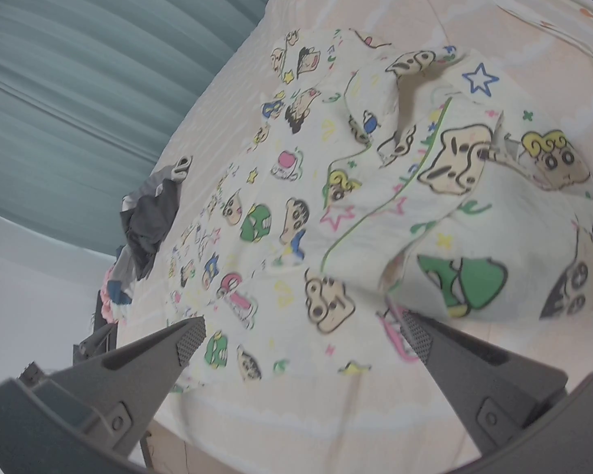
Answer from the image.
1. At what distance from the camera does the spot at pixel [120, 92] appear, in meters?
roughly 0.935 meters
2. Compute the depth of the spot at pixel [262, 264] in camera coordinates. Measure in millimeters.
roughly 231 millimeters
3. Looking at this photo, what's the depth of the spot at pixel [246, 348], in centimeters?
roughly 20.2 centimeters
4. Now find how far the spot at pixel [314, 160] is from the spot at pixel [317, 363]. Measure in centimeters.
roughly 18.0 centimeters
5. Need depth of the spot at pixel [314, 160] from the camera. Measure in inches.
roughly 7.8 inches
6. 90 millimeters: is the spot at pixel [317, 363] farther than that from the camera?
yes
